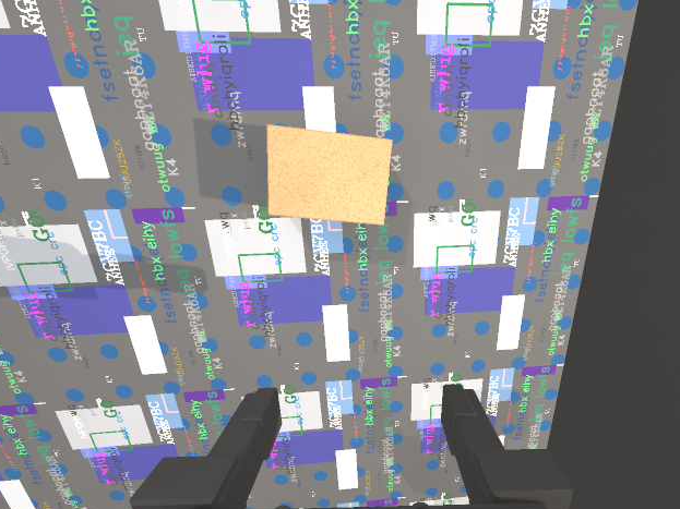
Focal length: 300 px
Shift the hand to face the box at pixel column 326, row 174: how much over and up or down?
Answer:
Left: 2.1 cm / up: 9.9 cm
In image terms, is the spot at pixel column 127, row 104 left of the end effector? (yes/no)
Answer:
Yes
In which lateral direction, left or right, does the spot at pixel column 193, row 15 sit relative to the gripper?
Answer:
Left
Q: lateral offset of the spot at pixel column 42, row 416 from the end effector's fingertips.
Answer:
Left: 28.5 cm
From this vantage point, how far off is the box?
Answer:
17.5 cm
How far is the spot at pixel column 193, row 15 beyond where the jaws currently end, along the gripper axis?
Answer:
12.1 cm
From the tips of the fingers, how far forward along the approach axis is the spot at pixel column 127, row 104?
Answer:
11.8 cm
